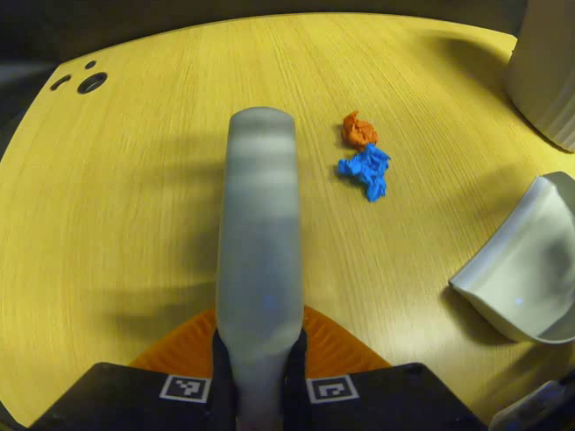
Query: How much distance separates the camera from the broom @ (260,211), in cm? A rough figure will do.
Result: 12 cm.
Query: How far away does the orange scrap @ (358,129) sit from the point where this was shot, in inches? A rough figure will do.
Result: 9 in.
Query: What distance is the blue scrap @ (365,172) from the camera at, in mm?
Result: 212 mm.
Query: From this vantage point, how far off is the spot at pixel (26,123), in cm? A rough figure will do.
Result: 26 cm.
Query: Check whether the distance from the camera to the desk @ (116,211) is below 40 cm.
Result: Yes.
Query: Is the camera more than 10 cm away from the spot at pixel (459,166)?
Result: Yes.
